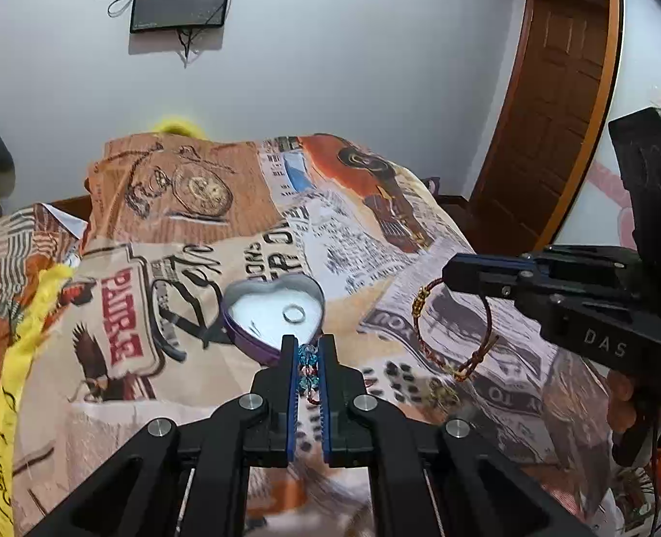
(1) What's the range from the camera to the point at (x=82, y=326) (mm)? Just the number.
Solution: 215
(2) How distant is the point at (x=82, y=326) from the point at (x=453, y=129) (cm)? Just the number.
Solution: 213.6
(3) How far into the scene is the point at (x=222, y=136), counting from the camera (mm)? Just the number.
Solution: 1237
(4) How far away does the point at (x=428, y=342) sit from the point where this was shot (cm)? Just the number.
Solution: 27.8
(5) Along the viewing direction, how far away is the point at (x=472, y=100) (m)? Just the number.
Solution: 1.642
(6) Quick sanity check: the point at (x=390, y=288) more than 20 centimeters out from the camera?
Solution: yes
